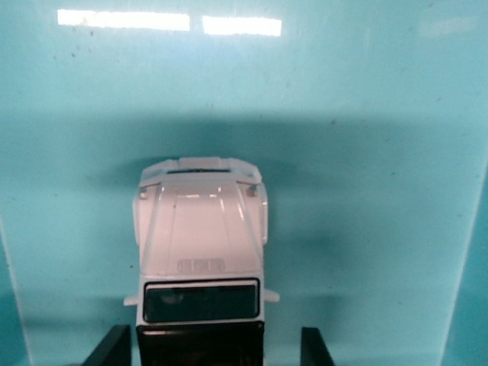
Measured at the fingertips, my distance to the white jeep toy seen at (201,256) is 6.0 centimeters.
